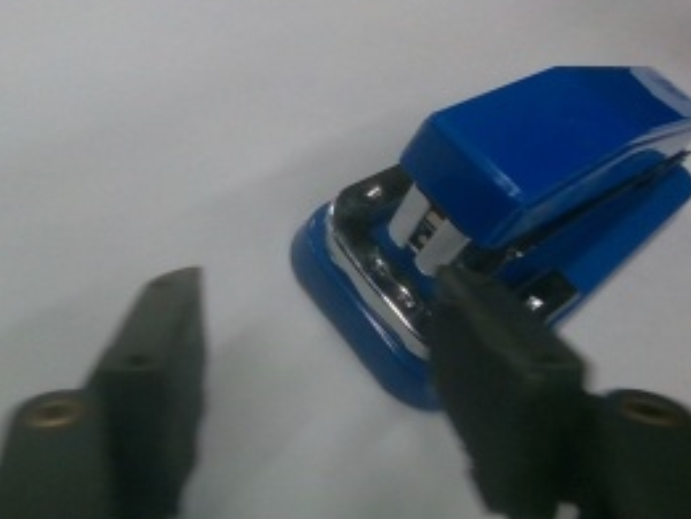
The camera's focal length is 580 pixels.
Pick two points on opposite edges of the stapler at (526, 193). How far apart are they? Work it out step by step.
True size ≈ 9.8 cm
Opposite edges: (348, 340), (663, 81)
Apparent size = sqrt((663 - 348)^2 + (340 - 81)^2) = 408 px
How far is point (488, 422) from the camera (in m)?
0.076
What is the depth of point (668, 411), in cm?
6.4
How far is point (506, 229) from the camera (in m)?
0.100
